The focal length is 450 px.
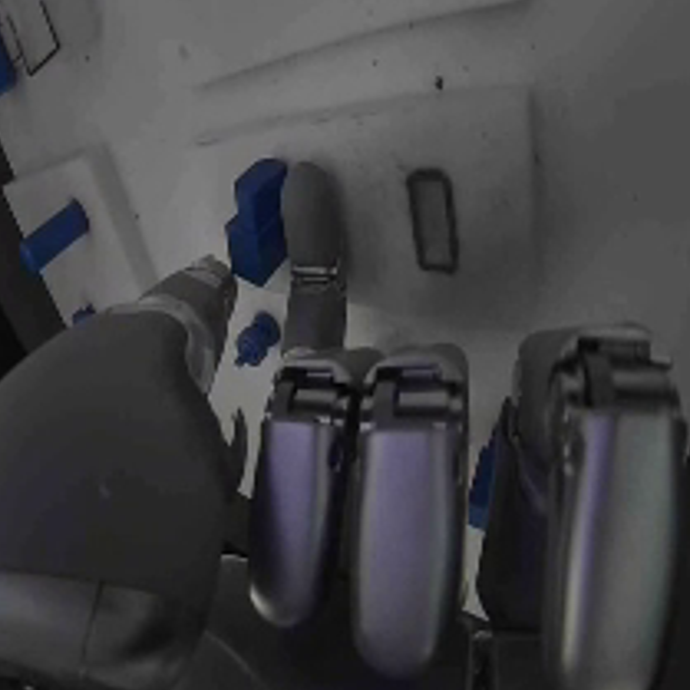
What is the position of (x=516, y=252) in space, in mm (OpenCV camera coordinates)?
(43, -18, 110)

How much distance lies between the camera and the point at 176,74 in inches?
5.14

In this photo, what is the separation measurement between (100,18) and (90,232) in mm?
93

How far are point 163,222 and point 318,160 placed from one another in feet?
0.324

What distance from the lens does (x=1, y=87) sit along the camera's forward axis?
179 millimetres

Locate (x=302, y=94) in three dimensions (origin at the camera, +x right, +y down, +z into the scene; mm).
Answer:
(-11, -59, 123)

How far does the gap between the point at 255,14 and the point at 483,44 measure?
0.195ft

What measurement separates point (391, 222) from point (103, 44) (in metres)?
0.131

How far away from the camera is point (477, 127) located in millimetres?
98

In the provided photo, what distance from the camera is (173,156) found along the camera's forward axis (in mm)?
163

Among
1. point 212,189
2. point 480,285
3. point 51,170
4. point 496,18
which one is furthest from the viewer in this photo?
point 51,170

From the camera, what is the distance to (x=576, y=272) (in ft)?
0.368

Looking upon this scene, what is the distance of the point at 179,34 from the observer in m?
0.121

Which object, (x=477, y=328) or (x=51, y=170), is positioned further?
(x=51, y=170)

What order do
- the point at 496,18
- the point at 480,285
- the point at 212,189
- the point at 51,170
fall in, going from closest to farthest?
the point at 496,18 → the point at 480,285 → the point at 212,189 → the point at 51,170

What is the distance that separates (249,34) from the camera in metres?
0.111

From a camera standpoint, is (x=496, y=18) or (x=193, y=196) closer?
(x=496, y=18)

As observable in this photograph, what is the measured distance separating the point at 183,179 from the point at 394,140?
96 mm

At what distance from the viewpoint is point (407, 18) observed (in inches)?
3.60

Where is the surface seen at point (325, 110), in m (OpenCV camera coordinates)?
(-0.004, -0.053, 0.122)

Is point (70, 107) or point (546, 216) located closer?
point (546, 216)

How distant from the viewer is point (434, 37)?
99 mm
